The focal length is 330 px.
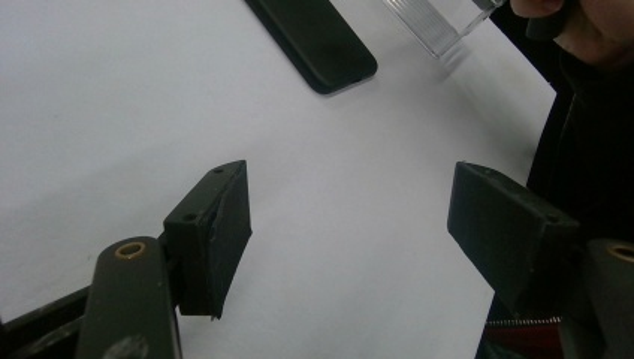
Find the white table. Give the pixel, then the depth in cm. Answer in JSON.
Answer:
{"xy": [112, 112], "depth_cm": 15.8}

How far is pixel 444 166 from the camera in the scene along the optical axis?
0.27 metres

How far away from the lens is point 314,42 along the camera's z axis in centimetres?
24.3

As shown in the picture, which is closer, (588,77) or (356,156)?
(356,156)

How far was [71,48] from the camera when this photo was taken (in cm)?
16.1

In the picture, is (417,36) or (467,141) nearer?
(467,141)

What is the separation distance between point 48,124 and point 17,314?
0.256 ft

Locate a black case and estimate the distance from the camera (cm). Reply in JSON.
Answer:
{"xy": [322, 41], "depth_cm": 24.9}

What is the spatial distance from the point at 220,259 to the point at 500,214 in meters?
0.07

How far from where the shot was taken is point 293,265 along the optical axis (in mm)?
170

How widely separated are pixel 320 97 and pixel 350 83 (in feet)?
0.10

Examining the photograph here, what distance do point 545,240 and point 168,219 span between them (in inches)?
3.20

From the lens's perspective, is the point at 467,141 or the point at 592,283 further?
the point at 467,141

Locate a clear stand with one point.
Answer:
(434, 23)

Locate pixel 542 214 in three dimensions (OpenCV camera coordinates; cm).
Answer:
(5.0, 0.8, 7.1)

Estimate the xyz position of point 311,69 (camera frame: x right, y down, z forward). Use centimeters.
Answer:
(-0.4, -7.8, 23.0)

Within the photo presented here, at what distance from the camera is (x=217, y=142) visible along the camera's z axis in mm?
179

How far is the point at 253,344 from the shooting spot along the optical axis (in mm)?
144

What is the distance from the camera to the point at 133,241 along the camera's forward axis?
7.1cm

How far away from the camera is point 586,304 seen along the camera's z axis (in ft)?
0.21
